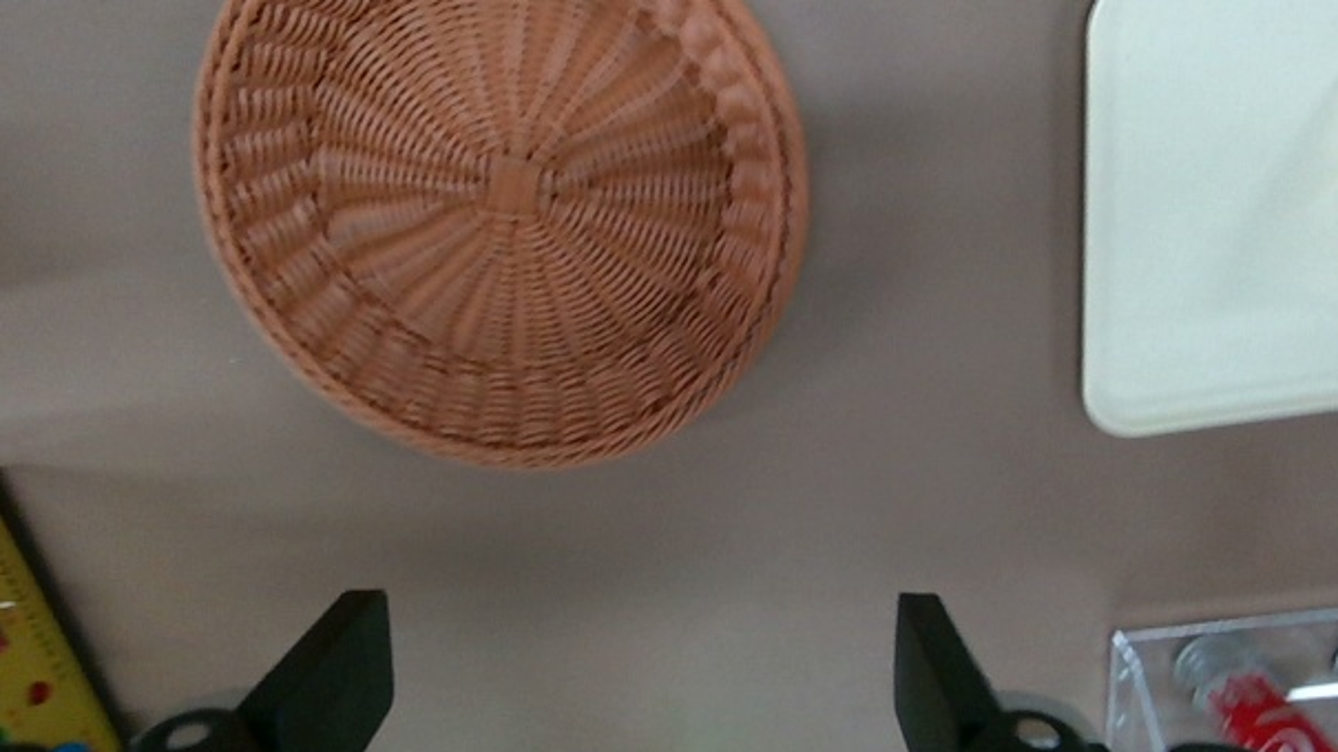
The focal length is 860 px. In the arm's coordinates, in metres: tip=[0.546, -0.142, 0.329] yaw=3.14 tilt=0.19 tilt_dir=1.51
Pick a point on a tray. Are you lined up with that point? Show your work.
Tray: pixel (1219, 233)
Spot straight below the gripper: (692, 221)
Error right in the picture ≈ 0.291 m
Error up in the picture ≈ -0.014 m
Picture right, in the arm's axes = (cos(yaw), sin(yaw)) = (cos(3.14), sin(3.14)) = (-1.000, 0.002)
Picture up, in the arm's axes = (-sin(yaw), cos(yaw)) = (-0.002, -1.000)
Move = error right × picture right + error up × picture up = 0.291 × (-1.000, 0.002) + (-0.014) × (-0.002, -1.000) = (-0.291, 0.015) m
Target = tip + move = (0.546, -0.142) + (-0.291, 0.015) = (0.255, -0.127) m
Length of the move = √((-0.291)² + 0.015²) = 0.291 m
Lined up (within 0.02 m)? 0.291 ≥ 0.02, so no
